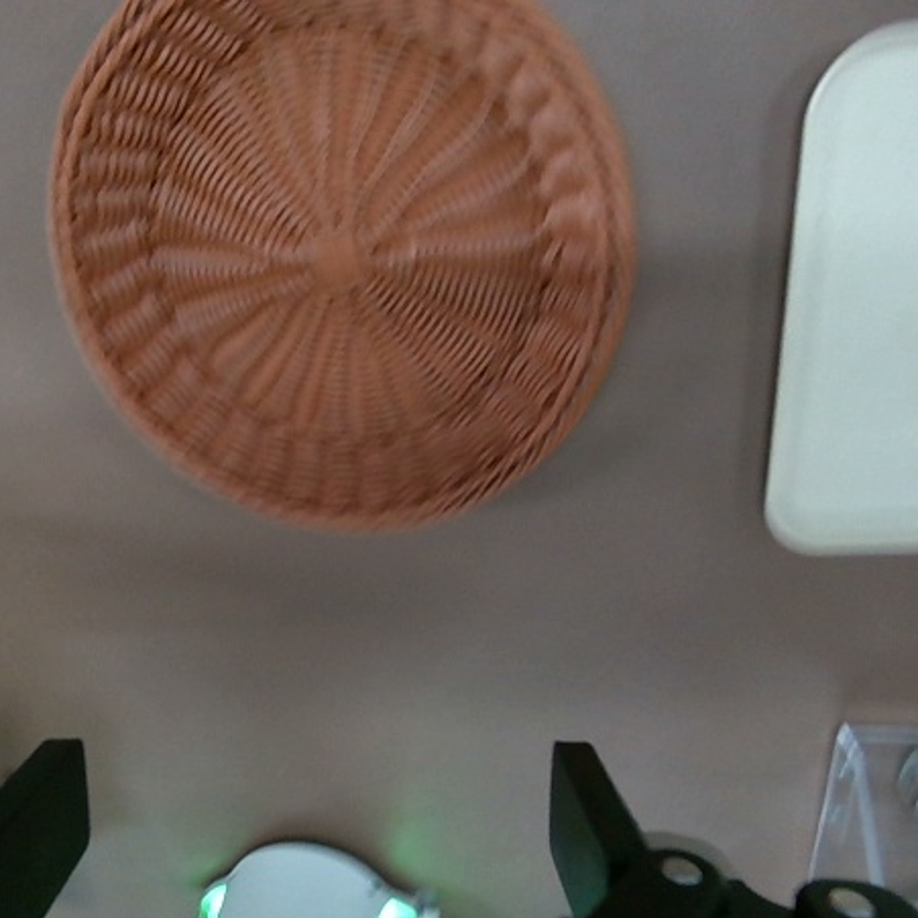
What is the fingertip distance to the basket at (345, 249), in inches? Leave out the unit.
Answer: 12.7
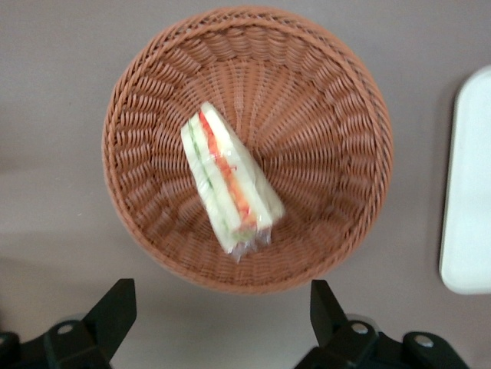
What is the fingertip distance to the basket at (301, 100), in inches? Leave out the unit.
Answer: 8.8
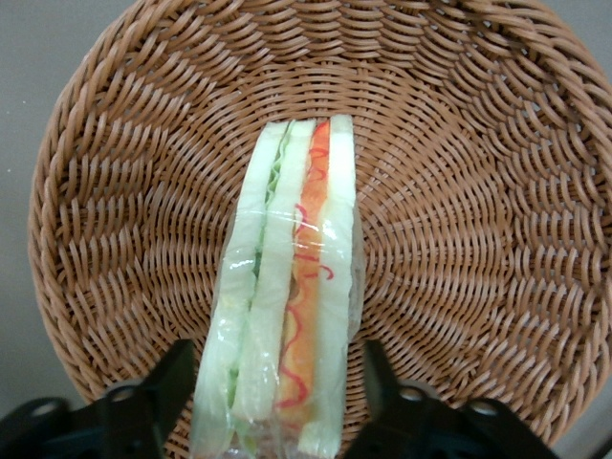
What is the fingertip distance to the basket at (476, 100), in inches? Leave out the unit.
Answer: 6.3
